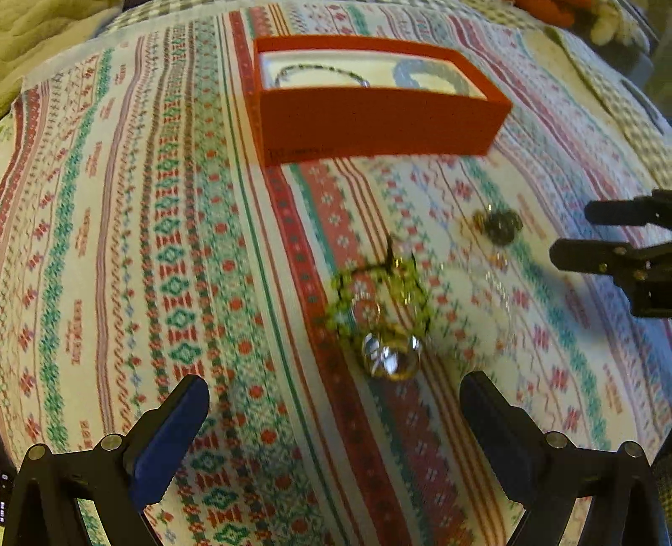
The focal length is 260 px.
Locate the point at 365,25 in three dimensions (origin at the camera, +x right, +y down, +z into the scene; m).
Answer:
(0.038, -0.334, 0.288)

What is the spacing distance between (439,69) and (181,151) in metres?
0.226

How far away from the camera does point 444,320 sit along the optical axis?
15.4cm

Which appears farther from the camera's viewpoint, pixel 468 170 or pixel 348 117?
pixel 468 170

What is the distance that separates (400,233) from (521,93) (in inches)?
11.63

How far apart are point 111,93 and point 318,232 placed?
309 millimetres

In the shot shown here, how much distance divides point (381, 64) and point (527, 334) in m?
0.231

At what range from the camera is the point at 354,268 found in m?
0.161

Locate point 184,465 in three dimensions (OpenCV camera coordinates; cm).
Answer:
(-7.1, 8.7, 10.8)

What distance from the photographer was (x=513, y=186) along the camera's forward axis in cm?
20.9

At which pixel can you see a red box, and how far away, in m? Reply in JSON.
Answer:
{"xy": [378, 122], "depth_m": 0.174}

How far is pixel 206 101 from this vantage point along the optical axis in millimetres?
209

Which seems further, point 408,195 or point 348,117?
point 408,195

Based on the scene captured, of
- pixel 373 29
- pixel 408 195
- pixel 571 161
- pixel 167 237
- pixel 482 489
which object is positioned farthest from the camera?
pixel 373 29

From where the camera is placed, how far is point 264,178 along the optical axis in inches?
7.12

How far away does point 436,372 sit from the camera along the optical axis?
0.142m

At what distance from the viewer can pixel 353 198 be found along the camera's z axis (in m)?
0.181

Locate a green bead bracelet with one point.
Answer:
(378, 298)

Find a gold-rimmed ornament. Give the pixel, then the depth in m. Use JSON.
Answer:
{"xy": [390, 357], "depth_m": 0.143}

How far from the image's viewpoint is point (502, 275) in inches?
6.77
